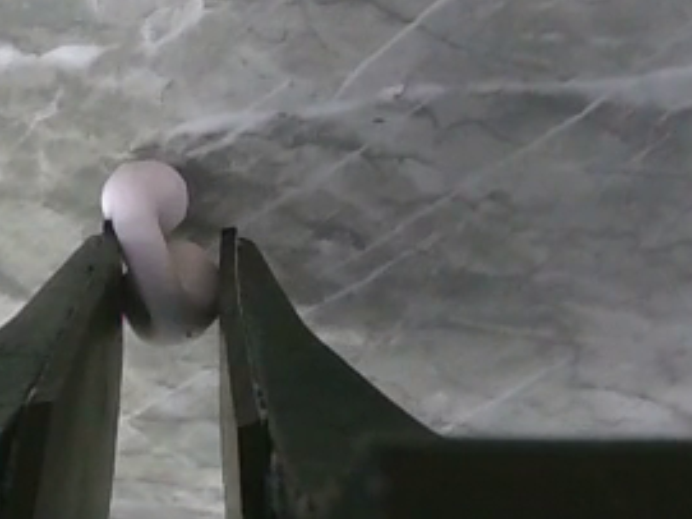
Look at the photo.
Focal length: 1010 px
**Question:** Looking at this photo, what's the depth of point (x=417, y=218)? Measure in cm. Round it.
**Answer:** about 15 cm

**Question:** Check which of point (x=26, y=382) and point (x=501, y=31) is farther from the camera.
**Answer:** point (x=501, y=31)

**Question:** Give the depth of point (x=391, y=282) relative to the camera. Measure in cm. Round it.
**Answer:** about 16 cm

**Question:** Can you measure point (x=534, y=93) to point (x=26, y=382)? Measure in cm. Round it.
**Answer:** about 8 cm

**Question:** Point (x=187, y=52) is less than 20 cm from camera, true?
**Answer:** yes

